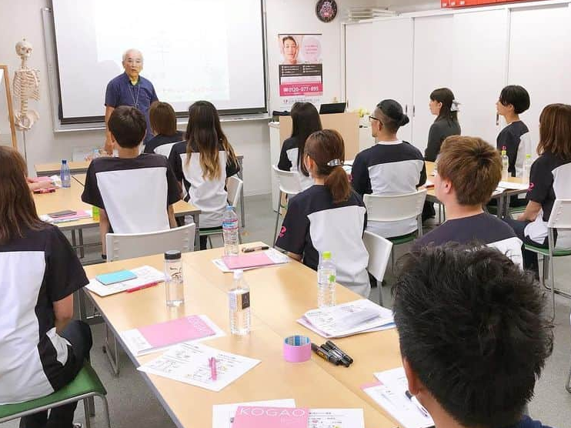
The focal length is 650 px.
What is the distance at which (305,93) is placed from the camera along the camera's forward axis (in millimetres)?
8748

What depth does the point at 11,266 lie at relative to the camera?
7.81 feet

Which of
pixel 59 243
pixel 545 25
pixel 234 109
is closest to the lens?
pixel 59 243

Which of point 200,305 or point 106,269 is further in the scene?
point 106,269

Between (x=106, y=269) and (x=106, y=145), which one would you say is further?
(x=106, y=145)

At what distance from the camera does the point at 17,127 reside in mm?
7060

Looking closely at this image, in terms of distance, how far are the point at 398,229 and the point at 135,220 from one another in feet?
5.96

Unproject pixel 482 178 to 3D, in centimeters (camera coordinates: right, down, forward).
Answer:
(78, -14, 251)

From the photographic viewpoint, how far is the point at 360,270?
3.16 m

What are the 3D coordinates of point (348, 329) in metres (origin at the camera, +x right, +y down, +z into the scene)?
(0.23, 0.41, 2.29)

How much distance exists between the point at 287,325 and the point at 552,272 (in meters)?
2.48

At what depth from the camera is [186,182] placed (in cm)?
504

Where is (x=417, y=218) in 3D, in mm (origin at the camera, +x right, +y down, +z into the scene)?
(969, 31, 4693)

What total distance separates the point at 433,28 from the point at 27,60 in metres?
4.60

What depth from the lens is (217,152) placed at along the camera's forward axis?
4.88m

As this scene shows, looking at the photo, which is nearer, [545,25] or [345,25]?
[545,25]

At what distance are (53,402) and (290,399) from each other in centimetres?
107

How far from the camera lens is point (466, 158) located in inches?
99.5

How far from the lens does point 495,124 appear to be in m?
6.81

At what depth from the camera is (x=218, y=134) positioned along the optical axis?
4946 millimetres

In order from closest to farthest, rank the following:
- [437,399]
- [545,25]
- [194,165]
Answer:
[437,399] < [194,165] < [545,25]

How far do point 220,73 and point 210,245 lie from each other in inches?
123

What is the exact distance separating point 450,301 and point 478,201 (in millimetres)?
1681
